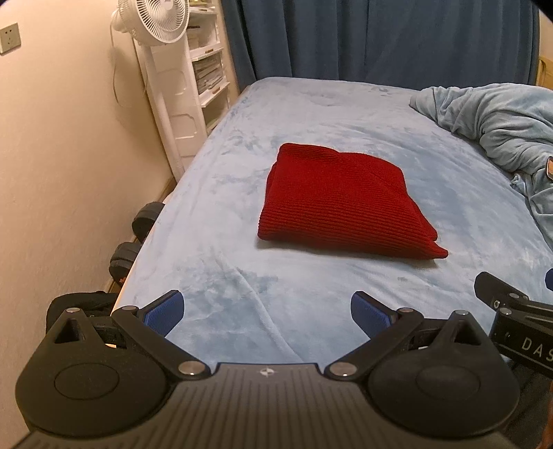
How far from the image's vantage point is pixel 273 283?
0.399 metres

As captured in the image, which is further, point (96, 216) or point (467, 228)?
point (96, 216)

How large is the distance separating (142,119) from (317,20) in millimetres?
1062

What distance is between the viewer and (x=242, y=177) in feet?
2.004

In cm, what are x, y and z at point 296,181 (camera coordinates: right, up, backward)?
(5.0, 9.5, -47.0)

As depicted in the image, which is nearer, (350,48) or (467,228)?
(467,228)

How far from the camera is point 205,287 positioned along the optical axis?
0.397 metres

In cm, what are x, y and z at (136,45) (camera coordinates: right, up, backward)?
(-59.5, 84.6, -81.4)

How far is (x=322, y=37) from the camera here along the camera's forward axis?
1.109 m

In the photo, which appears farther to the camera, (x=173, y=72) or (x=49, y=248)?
(x=173, y=72)

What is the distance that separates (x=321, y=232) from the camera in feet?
1.345

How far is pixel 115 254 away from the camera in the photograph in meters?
0.844

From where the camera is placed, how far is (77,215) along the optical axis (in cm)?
70.7

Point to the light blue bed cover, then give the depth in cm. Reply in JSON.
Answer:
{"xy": [241, 269], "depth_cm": 42.1}

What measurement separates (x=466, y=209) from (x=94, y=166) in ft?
3.837

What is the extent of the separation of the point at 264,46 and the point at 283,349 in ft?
4.892

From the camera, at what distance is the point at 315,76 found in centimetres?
130.0

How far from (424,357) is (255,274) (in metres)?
0.361
